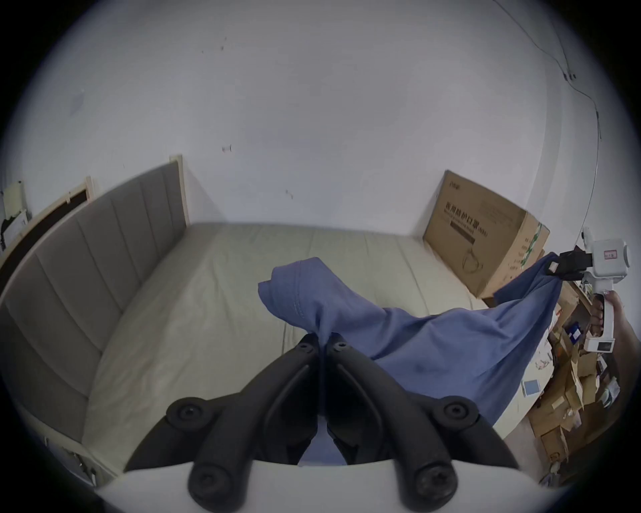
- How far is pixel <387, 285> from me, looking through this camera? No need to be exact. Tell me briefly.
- 72 cm from the camera.
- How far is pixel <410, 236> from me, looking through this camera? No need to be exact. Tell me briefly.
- 117 cm from the camera.
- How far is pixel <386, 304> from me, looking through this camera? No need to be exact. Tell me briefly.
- 63 cm from the camera.
